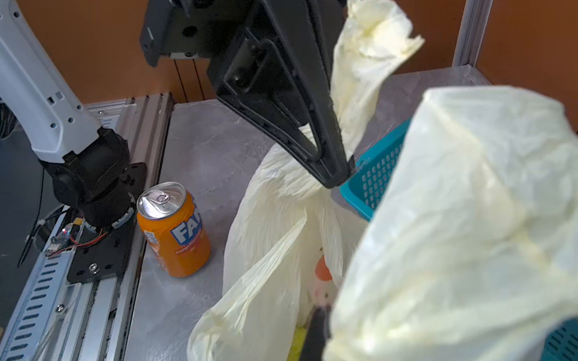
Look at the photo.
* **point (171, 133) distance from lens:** 721 mm
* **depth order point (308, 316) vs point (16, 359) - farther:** Point (16, 359)
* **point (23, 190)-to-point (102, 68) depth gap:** 107 mm
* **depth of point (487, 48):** 747 mm
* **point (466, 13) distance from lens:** 735 mm
